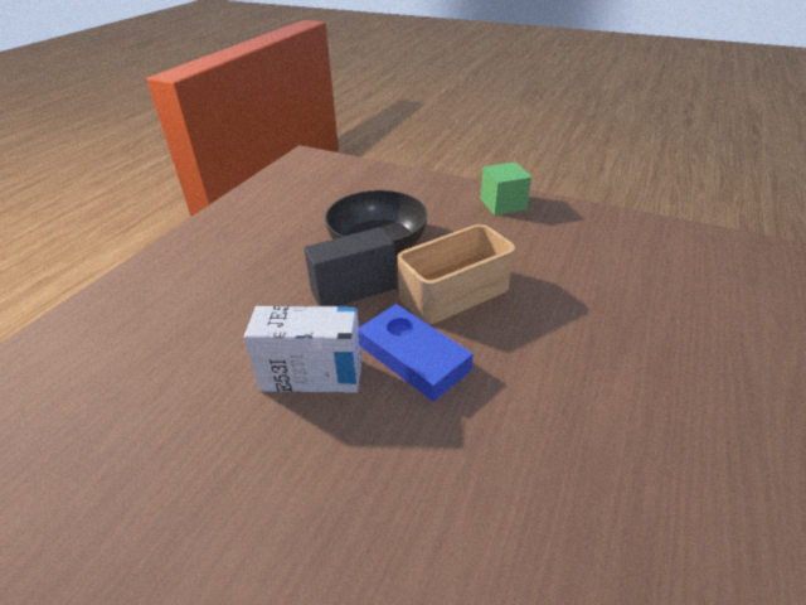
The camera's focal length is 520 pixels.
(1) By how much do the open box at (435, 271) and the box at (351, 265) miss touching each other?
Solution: 0.6 cm
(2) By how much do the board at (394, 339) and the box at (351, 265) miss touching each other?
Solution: 3.6 cm
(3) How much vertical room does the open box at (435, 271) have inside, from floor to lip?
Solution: 3.8 cm
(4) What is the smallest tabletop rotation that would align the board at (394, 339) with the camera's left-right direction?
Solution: 45 degrees
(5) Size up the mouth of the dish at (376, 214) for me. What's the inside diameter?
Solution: 9.3 cm
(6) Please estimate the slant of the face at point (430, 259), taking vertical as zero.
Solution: 0 degrees
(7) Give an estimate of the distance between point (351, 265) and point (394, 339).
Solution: 7.5 cm
